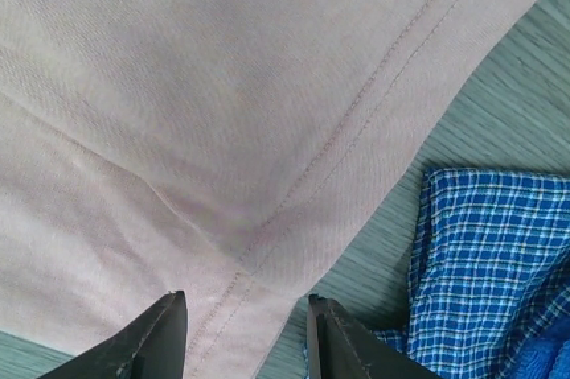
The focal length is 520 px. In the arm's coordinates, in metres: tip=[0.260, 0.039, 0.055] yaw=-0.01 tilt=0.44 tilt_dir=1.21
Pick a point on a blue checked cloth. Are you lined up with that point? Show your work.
Blue checked cloth: at (519, 252)
Going straight down, the gripper lands at: (238, 266)
Offset right in the image: about 0.108 m
Offset up in the image: about -0.007 m, ignoring height (the point only appears above the landing spot because of the viewpoint)
Image right, in the arm's axes = (cos(yaw), sin(yaw)) = (cos(-0.01), sin(-0.01)) = (1.000, -0.010)
Image up, in the arm's axes = (-sin(yaw), cos(yaw)) = (0.010, 1.000)
Move = offset right * image right + offset up * image up = 0.108 * (1.000, -0.010) + (-0.007) * (0.010, 1.000) = (0.108, -0.008) m
Goal = tip + move = (0.260, 0.039) + (0.108, -0.008) = (0.368, 0.031) m
Distance to move = sqrt(0.108^2 + (-0.008)^2) = 0.108 m
Lined up (within 0.02 m)? 0.108 >= 0.02, so no
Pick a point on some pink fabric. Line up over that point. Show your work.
Pink fabric: at (93, 120)
Going straight down, the gripper lands at: (238, 266)
Offset right in the image: about -0.042 m
Offset up in the image: about 0.046 m
Image right, in the arm's axes = (cos(yaw), sin(yaw)) = (cos(-0.01), sin(-0.01)) = (1.000, -0.010)
Image up, in the arm's axes = (-sin(yaw), cos(yaw)) = (0.010, 1.000)
Move = offset right * image right + offset up * image up = -0.042 * (1.000, -0.010) + 0.046 * (0.010, 1.000) = (-0.042, 0.046) m
Goal = tip + move = (0.260, 0.039) + (-0.042, 0.046) = (0.218, 0.085) m
Distance to move = sqrt((-0.042)^2 + 0.046^2) = 0.062 m
Already lined up (within 0.02 m)? 0.062 >= 0.02, so no
